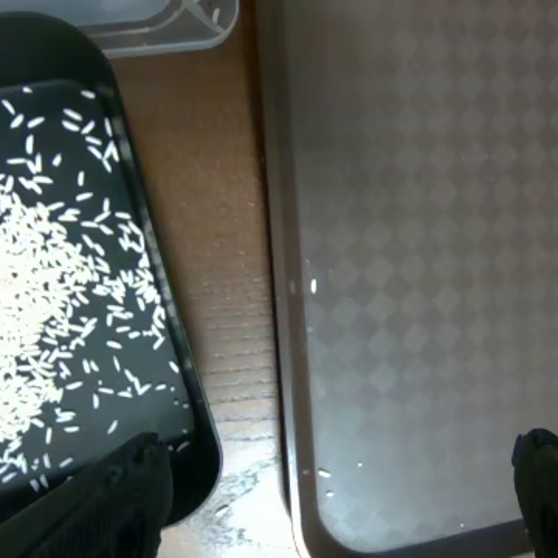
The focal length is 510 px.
> What is the current distance between the fingertips and the black tray at pixel (470, 117)? [cm] Round it. Spell it out.
twenty centimetres
